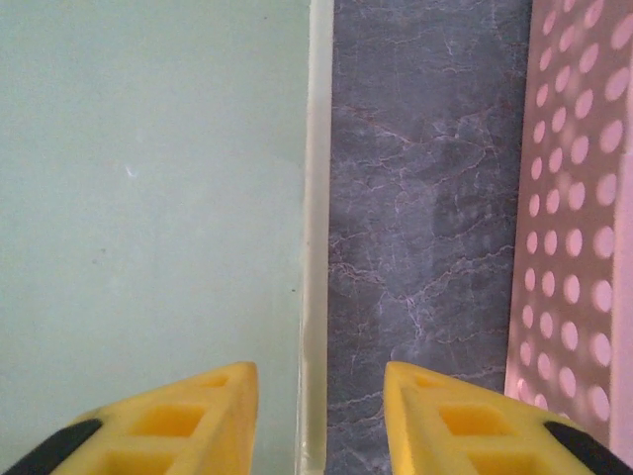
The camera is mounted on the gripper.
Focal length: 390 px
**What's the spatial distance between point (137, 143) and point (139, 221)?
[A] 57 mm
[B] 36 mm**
B

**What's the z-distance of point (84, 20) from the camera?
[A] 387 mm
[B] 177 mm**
B

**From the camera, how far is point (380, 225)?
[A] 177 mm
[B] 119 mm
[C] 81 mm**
A

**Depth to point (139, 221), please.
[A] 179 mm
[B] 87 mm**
A

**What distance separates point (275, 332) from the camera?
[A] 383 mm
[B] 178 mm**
B

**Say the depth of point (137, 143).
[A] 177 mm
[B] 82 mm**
A

